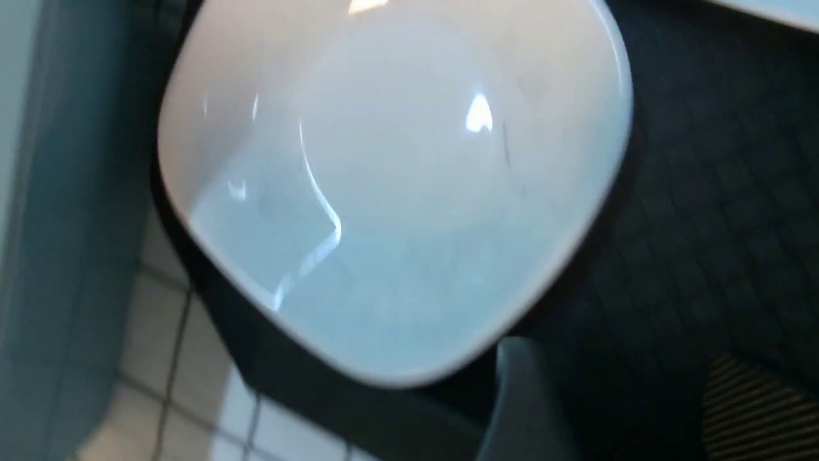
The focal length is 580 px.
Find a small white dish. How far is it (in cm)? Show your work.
Position in the image: (393, 133)
Endpoints: (167, 193), (606, 193)
Apparent size = 606 - 167 = 439 px
Real size ≈ 12.2 cm
Distance = focal length × real size / apparent size = 580 × 12.2 / 439 = 16.1 cm
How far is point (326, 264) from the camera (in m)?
0.18
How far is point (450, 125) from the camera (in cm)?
16.8
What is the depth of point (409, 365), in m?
0.16
